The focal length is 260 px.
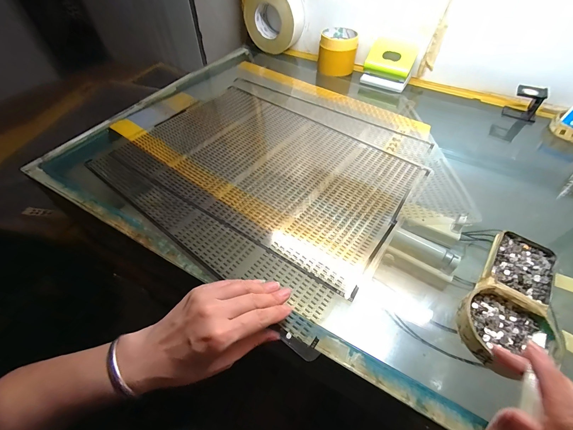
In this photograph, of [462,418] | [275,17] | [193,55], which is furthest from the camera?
[193,55]

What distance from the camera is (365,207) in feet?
1.23

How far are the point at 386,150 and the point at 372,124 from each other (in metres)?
0.08

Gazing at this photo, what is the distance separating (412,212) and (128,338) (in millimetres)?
365

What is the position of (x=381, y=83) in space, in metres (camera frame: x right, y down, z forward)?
(0.218, -0.302, 0.607)

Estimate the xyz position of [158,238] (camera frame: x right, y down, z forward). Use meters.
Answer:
(-0.169, 0.031, 0.348)

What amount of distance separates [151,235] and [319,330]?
24.4 cm

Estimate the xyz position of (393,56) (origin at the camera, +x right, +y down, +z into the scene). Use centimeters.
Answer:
(23.5, -34.8, 57.8)

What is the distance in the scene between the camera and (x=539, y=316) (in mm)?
265

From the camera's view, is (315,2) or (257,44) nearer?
(315,2)

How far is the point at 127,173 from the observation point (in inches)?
16.56

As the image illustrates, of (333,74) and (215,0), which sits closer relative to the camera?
(333,74)

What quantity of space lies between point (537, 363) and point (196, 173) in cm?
42.6

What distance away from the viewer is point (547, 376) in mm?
171

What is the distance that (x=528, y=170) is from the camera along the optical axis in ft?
2.08

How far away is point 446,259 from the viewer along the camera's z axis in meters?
0.45

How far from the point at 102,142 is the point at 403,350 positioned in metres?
0.65

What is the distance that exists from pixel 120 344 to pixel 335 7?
30.46 inches

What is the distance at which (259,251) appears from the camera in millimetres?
329

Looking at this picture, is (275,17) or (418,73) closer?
(418,73)

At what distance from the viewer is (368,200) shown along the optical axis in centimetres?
38.3

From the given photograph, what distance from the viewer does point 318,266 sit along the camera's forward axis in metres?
0.32

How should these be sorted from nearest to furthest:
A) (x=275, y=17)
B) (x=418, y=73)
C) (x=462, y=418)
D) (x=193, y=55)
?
1. (x=462, y=418)
2. (x=418, y=73)
3. (x=275, y=17)
4. (x=193, y=55)
